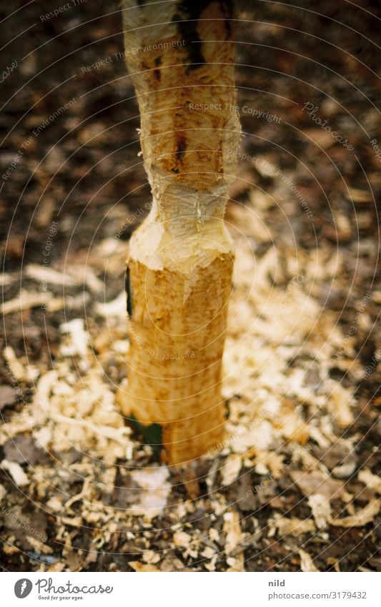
I'd like the real length of the wood chip at 359,515, please. Measure in meters. Round it. Return JSON.
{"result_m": 0.05}

how wide would u say the base of tree trunk is
Measure in meters. Round it. Return JSON.
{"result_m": 0.08}

how far away is the wood chip at 359,515 from the camera in this shot
Measure in meters. Round it. Return JSON.
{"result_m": 0.58}

What is the maximum extent of the base of tree trunk? Measure in meters. Round it. Return JSON.
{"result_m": 0.22}

What's the camera's distance to the base of tree trunk? Measure in meters. Round it. Return JSON.
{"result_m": 0.53}

